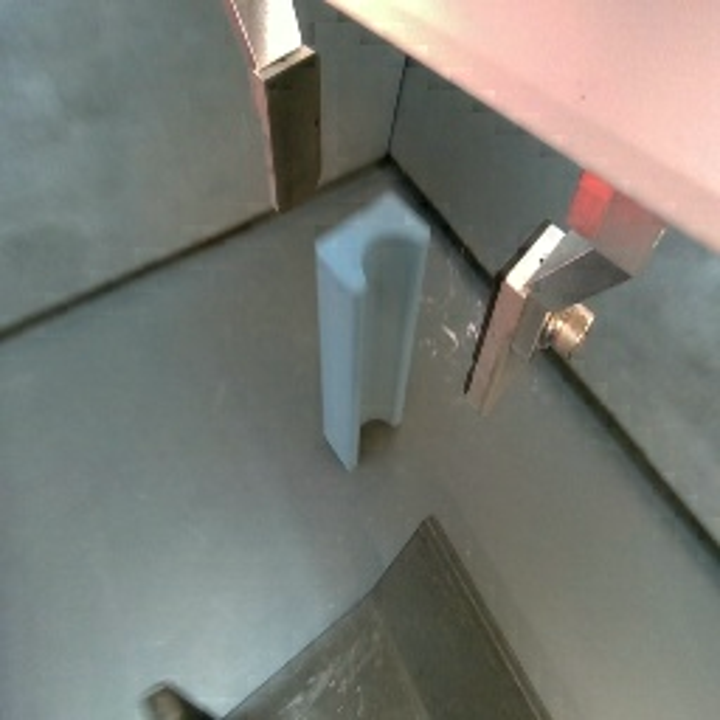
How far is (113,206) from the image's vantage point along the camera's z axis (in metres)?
0.276

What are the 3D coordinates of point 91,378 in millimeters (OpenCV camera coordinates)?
(-151, 7, 254)

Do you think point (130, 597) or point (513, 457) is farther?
point (513, 457)

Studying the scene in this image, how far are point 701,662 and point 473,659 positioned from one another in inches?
4.36

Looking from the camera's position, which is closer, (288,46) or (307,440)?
(288,46)

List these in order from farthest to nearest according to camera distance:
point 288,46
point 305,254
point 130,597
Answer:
point 305,254 → point 130,597 → point 288,46

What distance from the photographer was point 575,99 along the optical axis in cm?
6.8

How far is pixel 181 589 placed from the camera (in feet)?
0.658

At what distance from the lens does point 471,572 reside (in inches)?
8.12

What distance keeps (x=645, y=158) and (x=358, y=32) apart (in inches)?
12.14

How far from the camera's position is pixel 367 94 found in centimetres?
33.2

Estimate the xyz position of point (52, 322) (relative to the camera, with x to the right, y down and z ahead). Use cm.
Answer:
(-18.7, -1.9, 27.3)

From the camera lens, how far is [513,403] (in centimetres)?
25.1

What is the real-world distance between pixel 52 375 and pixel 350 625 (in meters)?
0.202

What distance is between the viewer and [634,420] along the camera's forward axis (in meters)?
0.228

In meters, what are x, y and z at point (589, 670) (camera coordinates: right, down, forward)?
(0.102, 0.099, 0.188)

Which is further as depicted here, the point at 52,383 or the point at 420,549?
the point at 52,383

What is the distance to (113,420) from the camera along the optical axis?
241mm

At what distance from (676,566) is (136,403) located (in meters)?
0.285

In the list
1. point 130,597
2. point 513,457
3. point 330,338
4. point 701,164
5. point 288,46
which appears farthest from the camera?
point 513,457

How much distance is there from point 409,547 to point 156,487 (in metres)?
0.130

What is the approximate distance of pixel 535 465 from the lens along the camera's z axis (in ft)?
0.764
